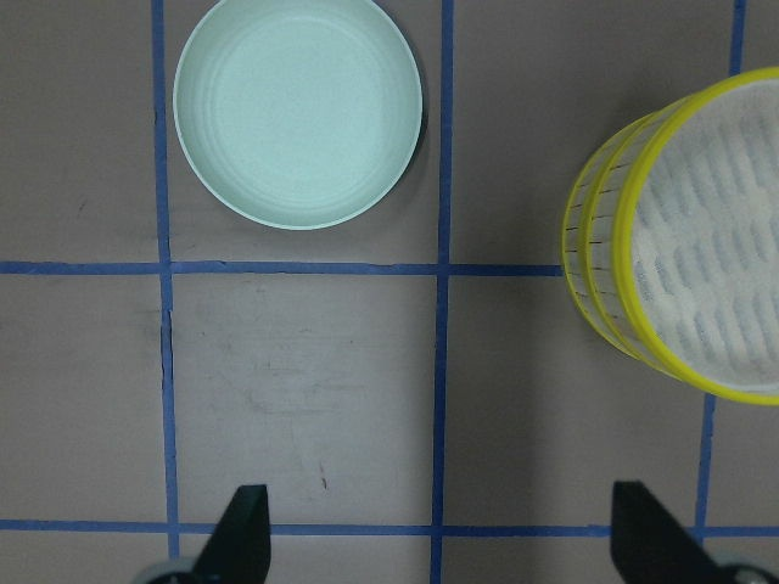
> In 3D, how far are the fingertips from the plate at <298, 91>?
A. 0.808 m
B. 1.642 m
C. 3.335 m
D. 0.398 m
D. 0.398 m
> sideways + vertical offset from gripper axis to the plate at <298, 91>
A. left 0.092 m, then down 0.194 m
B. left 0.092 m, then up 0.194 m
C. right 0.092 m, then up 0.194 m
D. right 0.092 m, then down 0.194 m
B. left 0.092 m, then up 0.194 m
